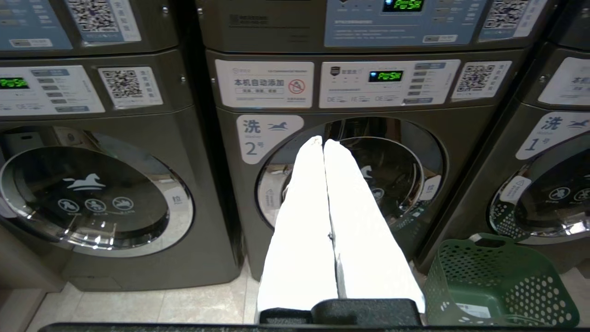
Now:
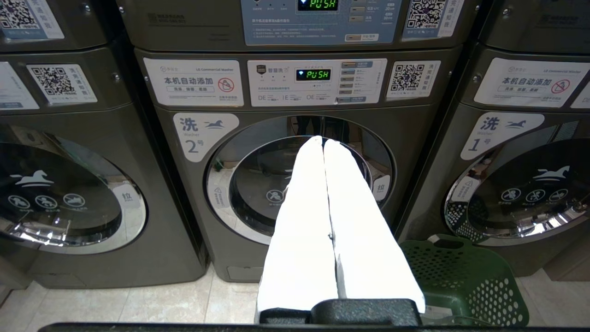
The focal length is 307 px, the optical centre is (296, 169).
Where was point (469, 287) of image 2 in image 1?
[505, 286]
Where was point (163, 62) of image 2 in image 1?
[236, 64]
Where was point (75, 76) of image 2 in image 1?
[144, 78]
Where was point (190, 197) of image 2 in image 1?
[238, 199]
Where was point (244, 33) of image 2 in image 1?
[324, 35]
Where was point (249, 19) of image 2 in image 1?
[332, 20]
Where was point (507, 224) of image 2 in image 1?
[552, 223]
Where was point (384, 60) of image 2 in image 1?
[457, 61]
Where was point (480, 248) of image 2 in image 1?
[522, 246]
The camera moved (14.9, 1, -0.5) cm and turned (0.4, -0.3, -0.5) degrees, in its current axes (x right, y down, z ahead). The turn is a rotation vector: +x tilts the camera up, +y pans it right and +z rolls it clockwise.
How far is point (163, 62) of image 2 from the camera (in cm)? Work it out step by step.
Same point in image 1: (236, 64)
Lens distortion: small
Without the rotation = (236, 64) rotated by (-0.4, 0.3, 0.5) degrees = (239, 66)
Shift in x = 239 − 163 = 76 px
Pixels from centre = 239 − 296 = -57 px
Depth = (focal length × move right − pixels from centre × move ahead) ÷ shift = (307 × 14.9 − (-57) × (-0.5)) ÷ 76 = (4574.3 − 28.5) ÷ 76 = 4545.8 ÷ 76 = 59.8 cm
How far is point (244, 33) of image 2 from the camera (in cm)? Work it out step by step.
Same point in image 1: (324, 35)
Lens distortion: small
Without the rotation = (324, 35) rotated by (-0.4, 0.3, 0.5) degrees = (327, 38)
Shift in x = 327 − 244 = 83 px
Pixels from centre = 327 − 296 = 31 px
Depth = (focal length × move right − pixels from centre × move ahead) ÷ shift = (307 × 14.9 − 31 × (-0.5)) ÷ 83 = (4574.3 − (-15.5)) ÷ 83 = 4589.8 ÷ 83 = 55.3 cm
